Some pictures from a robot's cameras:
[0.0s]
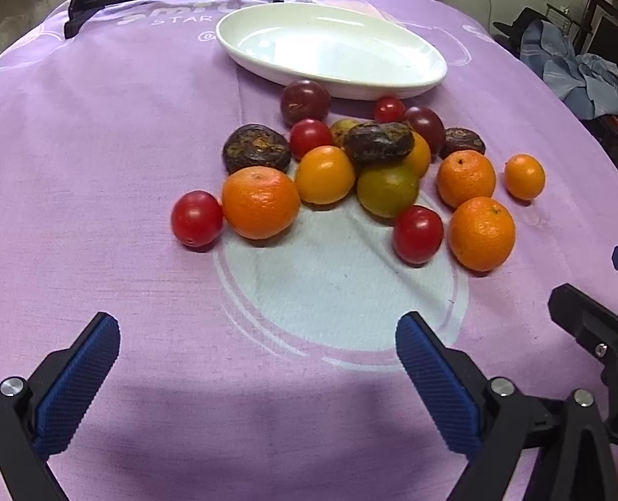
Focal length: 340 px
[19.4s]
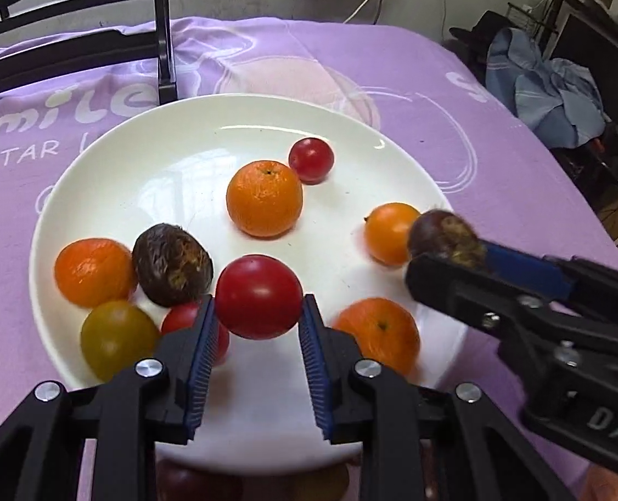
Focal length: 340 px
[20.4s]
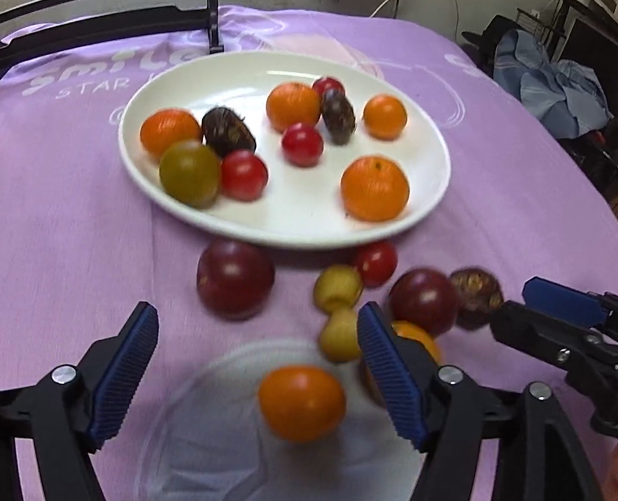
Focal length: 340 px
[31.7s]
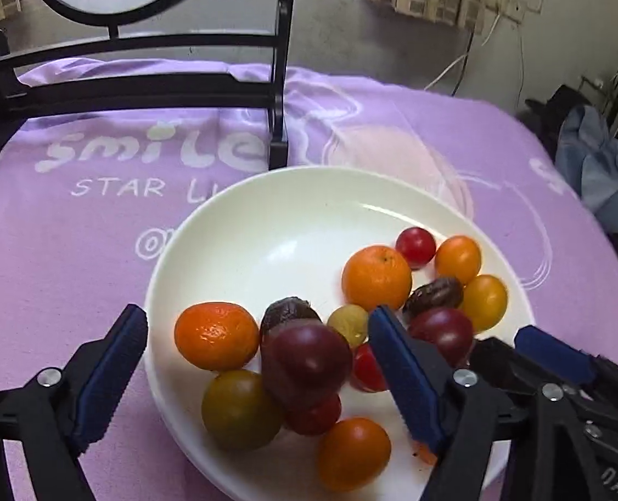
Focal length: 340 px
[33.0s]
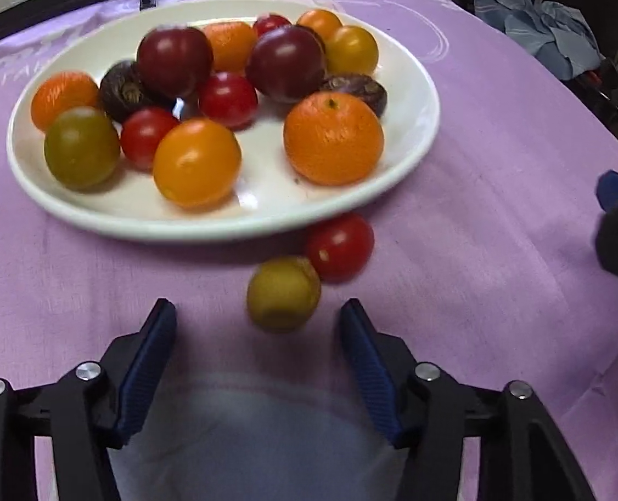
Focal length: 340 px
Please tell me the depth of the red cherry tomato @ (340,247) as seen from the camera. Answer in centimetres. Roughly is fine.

Approximately 12 cm.

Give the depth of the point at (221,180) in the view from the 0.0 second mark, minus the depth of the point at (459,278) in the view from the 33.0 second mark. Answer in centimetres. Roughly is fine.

7 cm.

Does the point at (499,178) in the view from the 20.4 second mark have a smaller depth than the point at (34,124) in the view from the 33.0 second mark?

No.

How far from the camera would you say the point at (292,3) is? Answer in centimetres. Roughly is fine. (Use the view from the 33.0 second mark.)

Approximately 23 cm.

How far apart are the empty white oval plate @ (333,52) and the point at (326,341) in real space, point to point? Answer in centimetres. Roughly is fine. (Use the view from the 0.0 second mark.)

Approximately 33 cm.

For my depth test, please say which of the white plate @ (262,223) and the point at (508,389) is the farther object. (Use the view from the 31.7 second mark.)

The white plate @ (262,223).

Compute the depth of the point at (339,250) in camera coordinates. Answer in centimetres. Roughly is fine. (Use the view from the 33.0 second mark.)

Approximately 12 cm.

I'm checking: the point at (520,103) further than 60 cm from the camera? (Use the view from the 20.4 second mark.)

No.

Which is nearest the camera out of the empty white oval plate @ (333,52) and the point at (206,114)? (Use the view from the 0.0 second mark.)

The point at (206,114).

